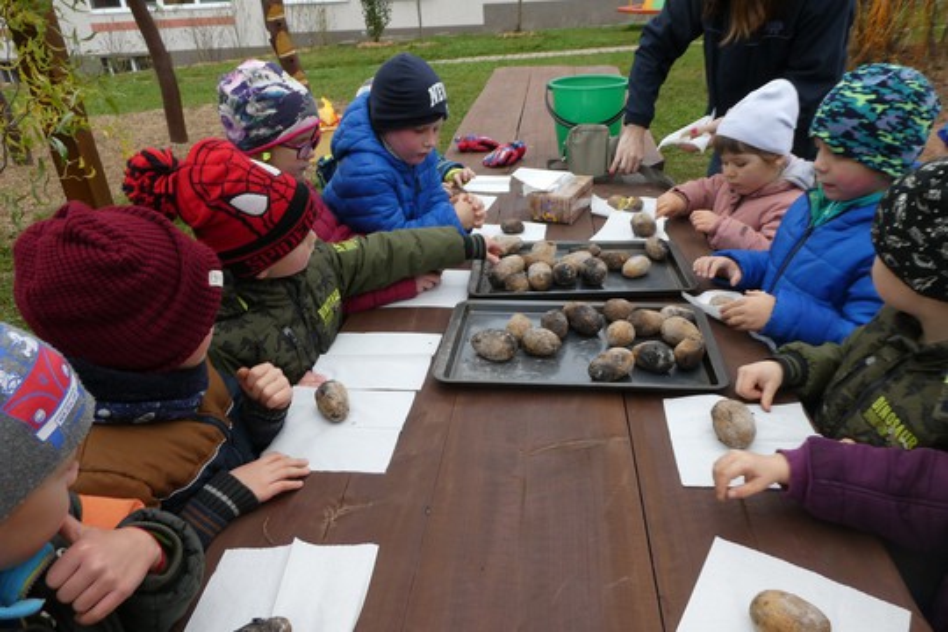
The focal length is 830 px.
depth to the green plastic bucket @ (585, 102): 86.0 inches
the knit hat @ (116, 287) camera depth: 36.4 inches
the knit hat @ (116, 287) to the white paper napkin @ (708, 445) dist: 29.5 inches
